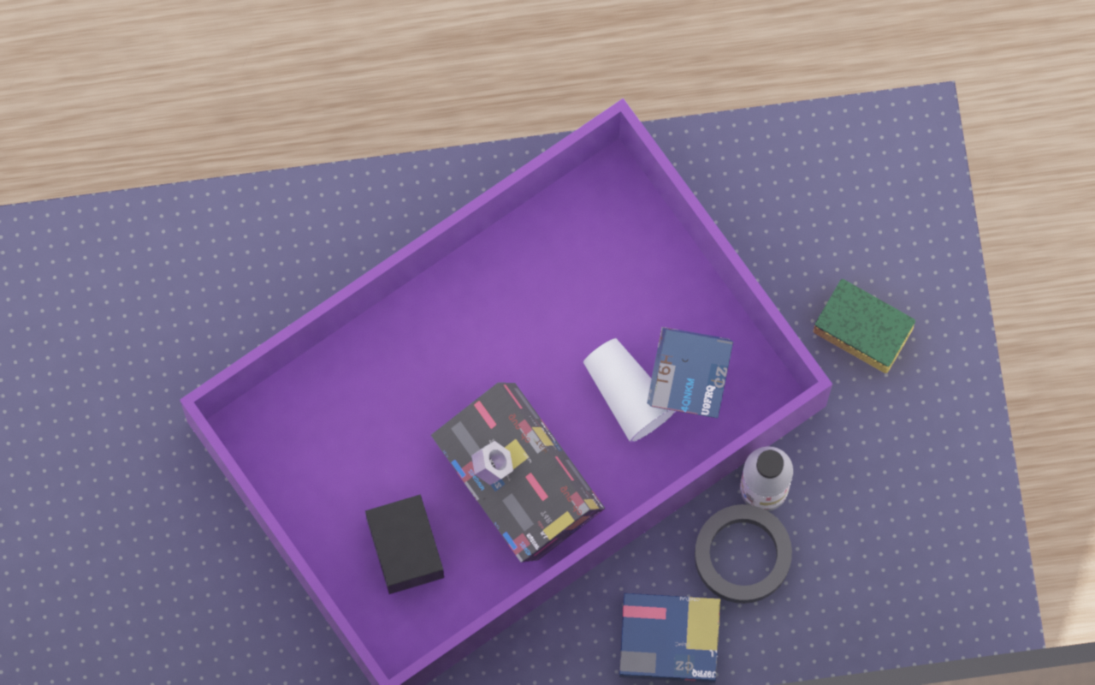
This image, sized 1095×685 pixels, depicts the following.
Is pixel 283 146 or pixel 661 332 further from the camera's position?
pixel 283 146

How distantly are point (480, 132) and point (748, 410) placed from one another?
3.298 feet

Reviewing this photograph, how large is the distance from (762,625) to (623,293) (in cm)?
41.1

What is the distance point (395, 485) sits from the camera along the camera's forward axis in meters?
5.471

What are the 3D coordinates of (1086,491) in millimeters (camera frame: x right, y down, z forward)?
(695, 191, 6278)

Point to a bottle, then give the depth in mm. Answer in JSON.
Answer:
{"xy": [766, 478], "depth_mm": 5344}

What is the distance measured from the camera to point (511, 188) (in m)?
5.442

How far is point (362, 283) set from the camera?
5.402m

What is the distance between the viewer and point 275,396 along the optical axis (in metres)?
5.493

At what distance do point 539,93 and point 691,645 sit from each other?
1.192 metres

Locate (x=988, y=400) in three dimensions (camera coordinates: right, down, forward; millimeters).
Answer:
(498, 65, 5499)

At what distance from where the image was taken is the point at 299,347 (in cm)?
546.6

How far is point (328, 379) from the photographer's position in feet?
18.037

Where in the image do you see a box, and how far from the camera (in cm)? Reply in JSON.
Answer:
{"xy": [405, 544], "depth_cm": 540.0}

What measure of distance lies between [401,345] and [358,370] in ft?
0.187

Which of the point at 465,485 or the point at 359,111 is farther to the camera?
the point at 359,111

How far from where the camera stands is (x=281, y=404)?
5.491 m

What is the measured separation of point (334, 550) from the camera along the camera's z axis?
545.5 cm
